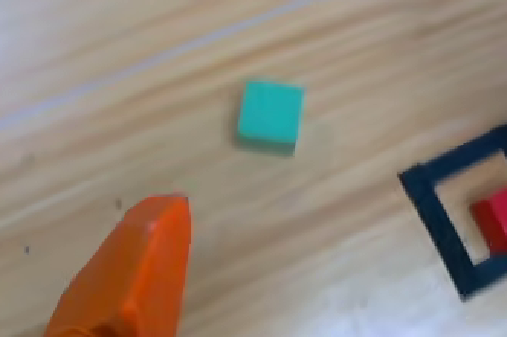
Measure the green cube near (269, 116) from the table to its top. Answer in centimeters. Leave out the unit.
4.0

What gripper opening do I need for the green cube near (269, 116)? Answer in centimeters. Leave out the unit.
4.0

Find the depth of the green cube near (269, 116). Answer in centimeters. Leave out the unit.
40.2

